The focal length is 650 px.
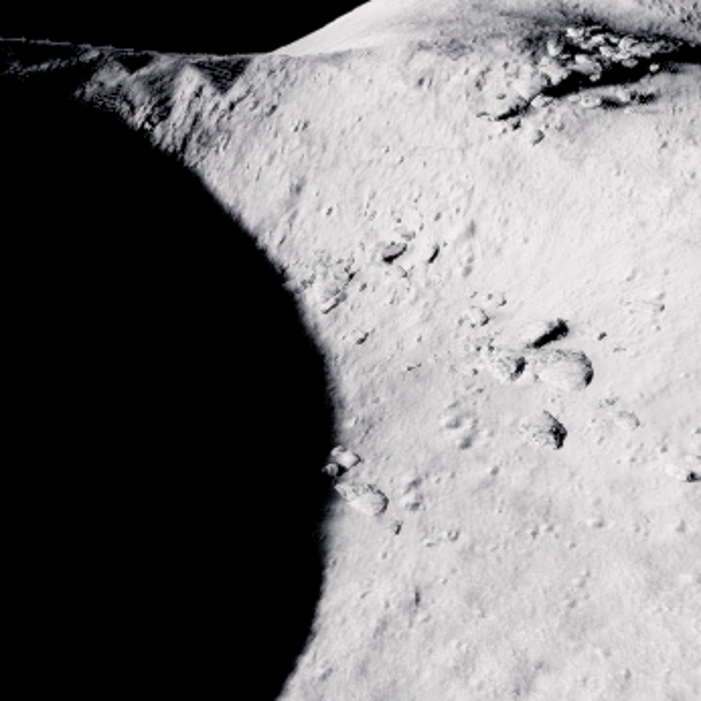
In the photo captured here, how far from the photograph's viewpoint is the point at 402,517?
1744cm

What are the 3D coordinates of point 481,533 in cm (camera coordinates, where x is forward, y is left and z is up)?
(1632, -310, -453)

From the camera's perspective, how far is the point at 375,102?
38493 millimetres

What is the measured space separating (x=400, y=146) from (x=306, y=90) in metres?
8.98

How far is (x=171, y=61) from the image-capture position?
4476 cm

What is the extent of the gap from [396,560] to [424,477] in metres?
3.48

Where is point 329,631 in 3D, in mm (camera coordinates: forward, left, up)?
(13694, 485, -6066)

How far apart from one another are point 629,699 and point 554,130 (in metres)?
28.0

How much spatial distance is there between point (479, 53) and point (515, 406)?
2654cm

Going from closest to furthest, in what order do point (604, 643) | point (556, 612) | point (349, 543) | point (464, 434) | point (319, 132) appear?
point (604, 643) < point (556, 612) < point (349, 543) < point (464, 434) < point (319, 132)

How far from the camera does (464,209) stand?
31.4 meters

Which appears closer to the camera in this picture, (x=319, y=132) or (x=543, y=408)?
(x=543, y=408)

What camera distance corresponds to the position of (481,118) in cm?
3558

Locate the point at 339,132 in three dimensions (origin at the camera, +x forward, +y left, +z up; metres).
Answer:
(37.66, 0.88, 12.08)

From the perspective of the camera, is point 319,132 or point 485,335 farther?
point 319,132

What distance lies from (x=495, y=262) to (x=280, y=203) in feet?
40.8

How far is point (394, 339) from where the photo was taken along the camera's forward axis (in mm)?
26464

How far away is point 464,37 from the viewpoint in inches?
1791

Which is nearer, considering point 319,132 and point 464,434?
point 464,434

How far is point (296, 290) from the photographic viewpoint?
30520 millimetres

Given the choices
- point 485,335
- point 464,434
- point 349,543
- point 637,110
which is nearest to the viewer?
point 349,543

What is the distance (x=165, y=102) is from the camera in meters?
41.7

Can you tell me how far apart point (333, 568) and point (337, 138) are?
27516 millimetres
